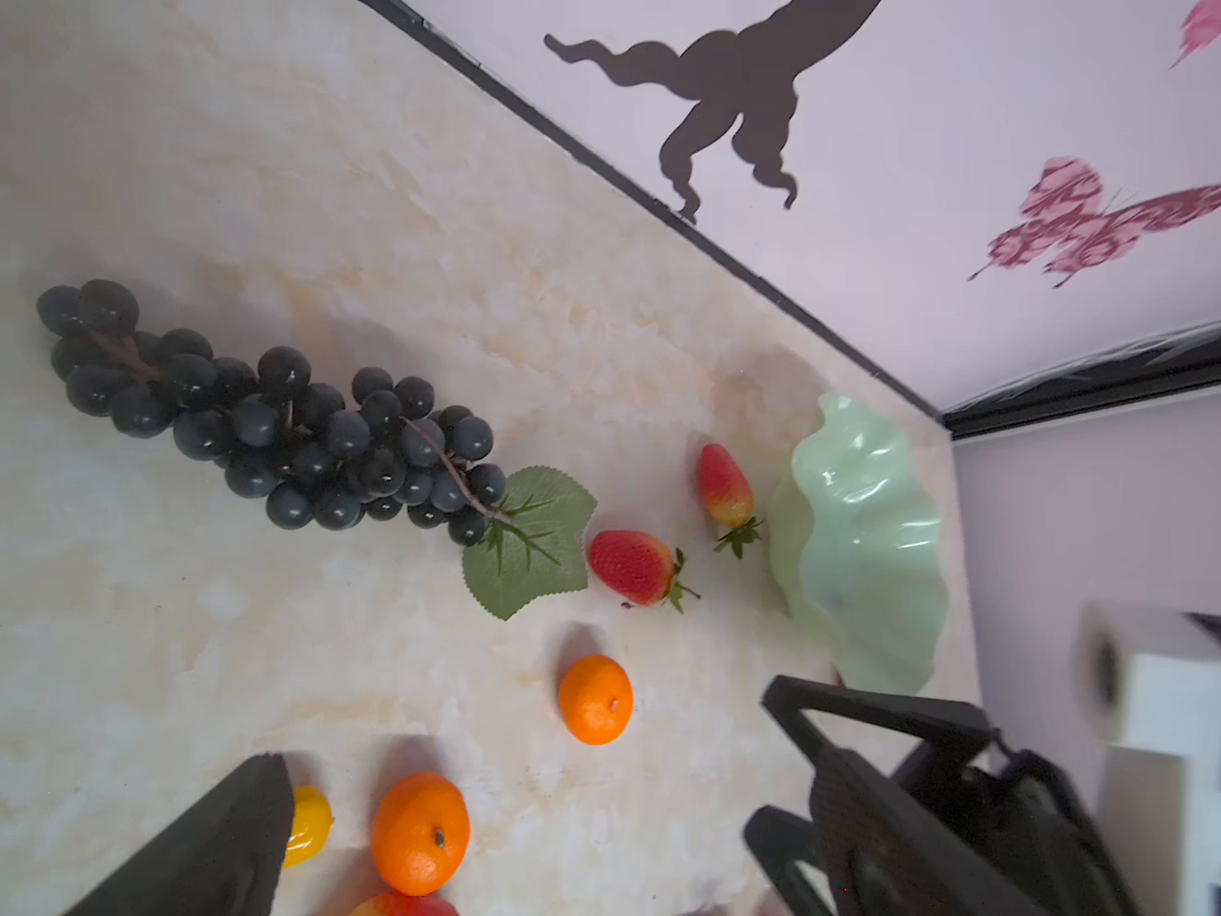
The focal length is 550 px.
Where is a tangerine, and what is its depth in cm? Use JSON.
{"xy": [420, 819], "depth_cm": 23.2}
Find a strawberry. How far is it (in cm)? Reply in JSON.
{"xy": [634, 565], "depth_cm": 33.3}
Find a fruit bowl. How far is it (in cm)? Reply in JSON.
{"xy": [855, 517], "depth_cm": 52.3}
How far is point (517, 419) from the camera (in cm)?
33.4
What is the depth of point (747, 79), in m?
0.401
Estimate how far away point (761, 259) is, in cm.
55.0
